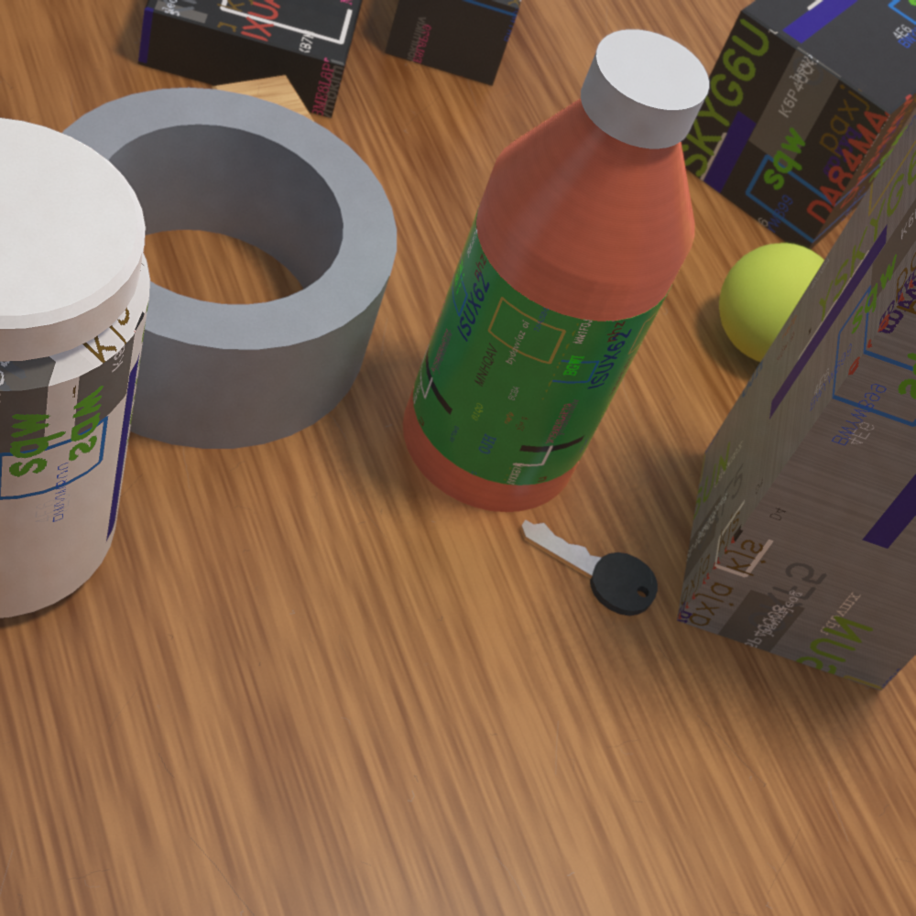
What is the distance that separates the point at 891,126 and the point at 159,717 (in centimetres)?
33.9

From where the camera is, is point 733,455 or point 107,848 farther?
point 733,455

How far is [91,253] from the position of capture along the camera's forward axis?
0.357m

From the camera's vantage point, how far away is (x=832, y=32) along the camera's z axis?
1.894ft

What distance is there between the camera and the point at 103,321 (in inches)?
14.09

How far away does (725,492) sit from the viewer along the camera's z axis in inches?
19.23

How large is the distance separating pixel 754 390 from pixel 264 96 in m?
0.198

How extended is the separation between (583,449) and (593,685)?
0.075 meters

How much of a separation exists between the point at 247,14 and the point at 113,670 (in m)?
0.260

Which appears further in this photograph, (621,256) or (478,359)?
(478,359)

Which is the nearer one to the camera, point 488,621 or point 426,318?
point 488,621

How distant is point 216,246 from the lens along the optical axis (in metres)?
0.539

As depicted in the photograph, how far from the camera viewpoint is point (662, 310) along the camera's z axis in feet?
1.889

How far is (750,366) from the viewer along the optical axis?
0.570 metres

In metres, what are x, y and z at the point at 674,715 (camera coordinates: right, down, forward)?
(0.065, 0.077, 0.473)

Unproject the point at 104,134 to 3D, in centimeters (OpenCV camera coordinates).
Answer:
(-10.9, -10.0, 49.0)

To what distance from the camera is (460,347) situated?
460mm

